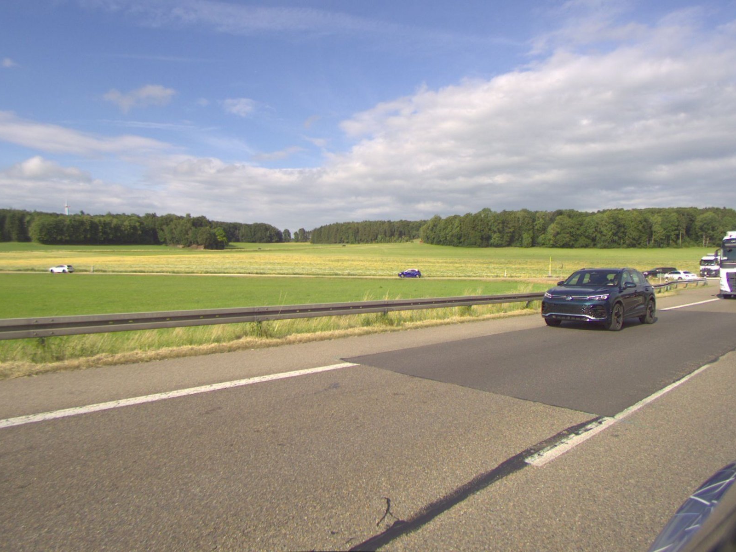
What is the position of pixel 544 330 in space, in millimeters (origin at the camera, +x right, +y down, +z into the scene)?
(4520, 1335, 12091)

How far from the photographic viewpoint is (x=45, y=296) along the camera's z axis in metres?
41.3

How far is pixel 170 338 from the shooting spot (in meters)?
13.1

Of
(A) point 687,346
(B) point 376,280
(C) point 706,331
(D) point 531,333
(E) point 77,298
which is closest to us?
(A) point 687,346

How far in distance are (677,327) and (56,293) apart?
51.7 m

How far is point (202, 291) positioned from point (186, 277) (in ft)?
105

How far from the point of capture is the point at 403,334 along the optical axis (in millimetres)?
10929

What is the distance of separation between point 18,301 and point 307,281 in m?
40.1

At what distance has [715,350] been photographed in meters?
9.02

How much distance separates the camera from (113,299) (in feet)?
127

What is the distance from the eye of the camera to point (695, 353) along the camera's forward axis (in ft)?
28.6

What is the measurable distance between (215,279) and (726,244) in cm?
6575

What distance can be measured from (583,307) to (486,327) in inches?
97.7

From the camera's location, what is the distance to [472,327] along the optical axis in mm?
12462

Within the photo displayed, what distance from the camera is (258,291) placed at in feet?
162

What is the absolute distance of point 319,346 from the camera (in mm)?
9188

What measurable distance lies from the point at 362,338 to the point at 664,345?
6.13 m

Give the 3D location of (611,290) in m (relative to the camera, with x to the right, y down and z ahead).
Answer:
(6.24, 0.35, 12.22)

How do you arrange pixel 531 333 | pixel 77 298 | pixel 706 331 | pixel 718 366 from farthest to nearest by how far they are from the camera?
pixel 77 298, pixel 706 331, pixel 531 333, pixel 718 366

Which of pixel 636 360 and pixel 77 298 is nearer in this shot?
pixel 636 360

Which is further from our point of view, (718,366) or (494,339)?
(494,339)

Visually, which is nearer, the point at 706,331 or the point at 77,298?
the point at 706,331

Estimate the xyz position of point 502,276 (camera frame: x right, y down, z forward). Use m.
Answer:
(22.45, 0.06, 78.31)
